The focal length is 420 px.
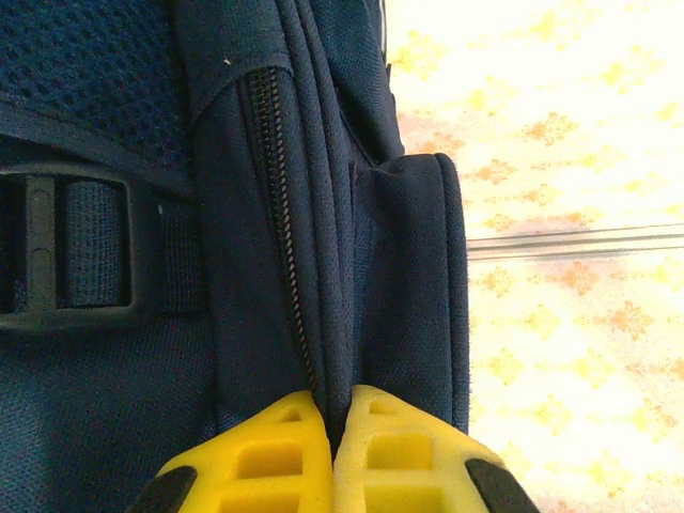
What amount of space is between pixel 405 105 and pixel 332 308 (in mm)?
422

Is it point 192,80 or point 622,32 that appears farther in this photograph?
point 622,32

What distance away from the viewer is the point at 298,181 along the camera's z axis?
0.282 feet

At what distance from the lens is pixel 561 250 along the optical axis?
0.698 metres

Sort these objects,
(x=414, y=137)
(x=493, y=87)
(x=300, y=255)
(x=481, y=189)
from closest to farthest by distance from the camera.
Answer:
(x=300, y=255) < (x=493, y=87) < (x=414, y=137) < (x=481, y=189)

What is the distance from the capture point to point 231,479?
0.060 metres

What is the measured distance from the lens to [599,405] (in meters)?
0.609

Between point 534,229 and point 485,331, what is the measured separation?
0.190 meters

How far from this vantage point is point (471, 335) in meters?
0.716

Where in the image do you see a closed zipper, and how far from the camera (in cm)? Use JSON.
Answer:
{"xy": [279, 213], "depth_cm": 8.7}

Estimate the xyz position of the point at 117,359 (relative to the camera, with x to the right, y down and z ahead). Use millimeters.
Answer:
(-54, 25, 103)

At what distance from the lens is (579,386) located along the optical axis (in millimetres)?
628

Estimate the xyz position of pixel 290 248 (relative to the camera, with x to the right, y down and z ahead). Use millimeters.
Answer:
(-10, -2, 86)

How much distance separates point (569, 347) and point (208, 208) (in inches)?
27.20

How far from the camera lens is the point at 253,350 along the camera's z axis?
0.106 meters

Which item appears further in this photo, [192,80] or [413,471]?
[192,80]

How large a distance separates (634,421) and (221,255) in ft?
2.282

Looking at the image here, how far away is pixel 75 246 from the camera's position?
0.091 meters
